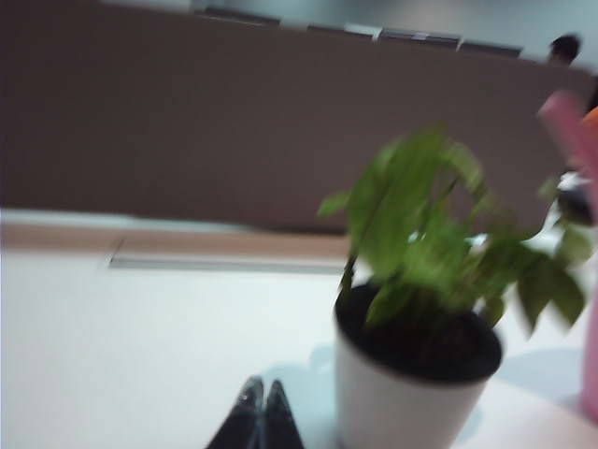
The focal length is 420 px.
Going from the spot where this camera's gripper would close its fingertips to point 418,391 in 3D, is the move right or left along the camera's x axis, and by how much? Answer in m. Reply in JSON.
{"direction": "right", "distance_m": 0.085}

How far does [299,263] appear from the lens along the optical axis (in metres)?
0.69

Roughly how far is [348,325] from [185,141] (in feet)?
1.55

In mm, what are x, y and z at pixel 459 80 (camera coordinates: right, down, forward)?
(249, -237, 696)

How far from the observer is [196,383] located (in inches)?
16.75

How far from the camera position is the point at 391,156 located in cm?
24.3

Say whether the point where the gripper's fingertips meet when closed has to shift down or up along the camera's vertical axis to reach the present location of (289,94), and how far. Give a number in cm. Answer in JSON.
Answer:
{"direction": "up", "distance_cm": 24.4}

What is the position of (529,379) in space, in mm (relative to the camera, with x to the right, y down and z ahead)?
(257, 177, 493)

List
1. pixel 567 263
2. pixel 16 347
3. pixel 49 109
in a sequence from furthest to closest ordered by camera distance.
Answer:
pixel 49 109, pixel 16 347, pixel 567 263

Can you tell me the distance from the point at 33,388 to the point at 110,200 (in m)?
0.38

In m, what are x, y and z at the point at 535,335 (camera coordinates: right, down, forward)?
(0.310, 0.149, 0.578)

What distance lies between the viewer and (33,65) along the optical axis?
609mm

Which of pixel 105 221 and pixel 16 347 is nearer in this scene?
pixel 16 347

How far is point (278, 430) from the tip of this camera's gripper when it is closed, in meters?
0.02

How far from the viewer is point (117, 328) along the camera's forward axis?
489mm

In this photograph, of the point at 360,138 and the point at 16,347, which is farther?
the point at 360,138

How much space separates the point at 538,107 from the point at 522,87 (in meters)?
0.05

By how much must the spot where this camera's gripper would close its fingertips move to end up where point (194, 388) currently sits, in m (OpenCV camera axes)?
(-0.101, 0.123, 0.325)

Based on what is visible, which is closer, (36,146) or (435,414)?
(435,414)

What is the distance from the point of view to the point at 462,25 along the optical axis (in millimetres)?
4865

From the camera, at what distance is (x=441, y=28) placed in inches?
193.74

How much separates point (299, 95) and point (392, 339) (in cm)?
46.1

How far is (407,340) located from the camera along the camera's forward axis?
0.33 metres

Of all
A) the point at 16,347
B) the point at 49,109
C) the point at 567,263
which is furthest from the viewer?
the point at 49,109

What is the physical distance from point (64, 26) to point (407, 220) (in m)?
0.61

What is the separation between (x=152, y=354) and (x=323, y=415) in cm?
19.3

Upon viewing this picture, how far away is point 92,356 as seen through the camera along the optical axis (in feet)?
1.45
